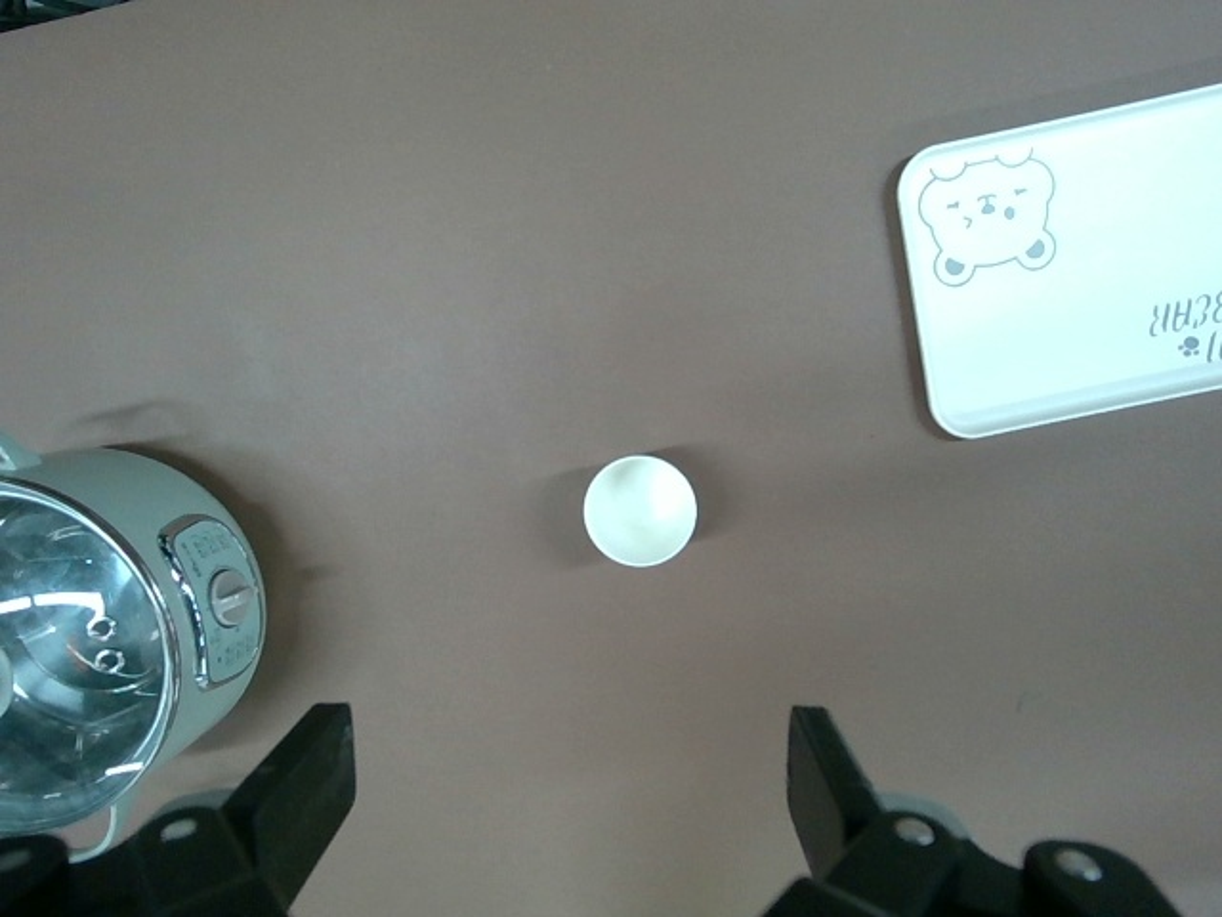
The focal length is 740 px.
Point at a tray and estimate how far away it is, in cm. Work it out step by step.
Location: (1062, 239)
Opposite edges: (1051, 123), (1108, 409)
Size in the image = √((1108 - 1051)² + (409 - 123)²) = 292 px
Actual size ≈ 22.1 cm
Depth = focal length · actual size / size in the image = 740 · 22.1 / 292 = 56.0 cm
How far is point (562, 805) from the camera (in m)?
0.62
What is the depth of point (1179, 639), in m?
0.60
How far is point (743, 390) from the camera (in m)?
0.58
